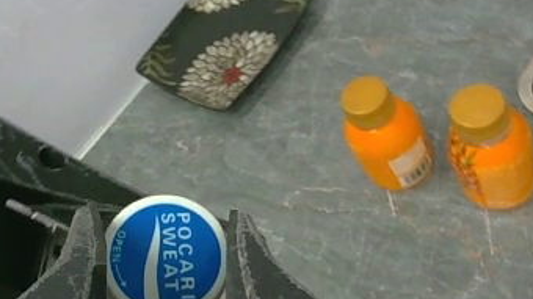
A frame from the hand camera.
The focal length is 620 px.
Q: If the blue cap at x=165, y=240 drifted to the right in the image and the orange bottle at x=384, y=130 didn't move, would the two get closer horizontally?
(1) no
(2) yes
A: (2) yes
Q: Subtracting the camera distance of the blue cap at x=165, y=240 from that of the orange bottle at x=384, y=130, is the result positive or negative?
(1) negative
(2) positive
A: (2) positive
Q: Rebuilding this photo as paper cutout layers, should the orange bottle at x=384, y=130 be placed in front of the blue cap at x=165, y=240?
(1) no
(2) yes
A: (1) no
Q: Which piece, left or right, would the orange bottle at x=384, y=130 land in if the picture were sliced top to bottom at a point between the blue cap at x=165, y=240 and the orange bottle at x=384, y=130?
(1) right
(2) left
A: (1) right
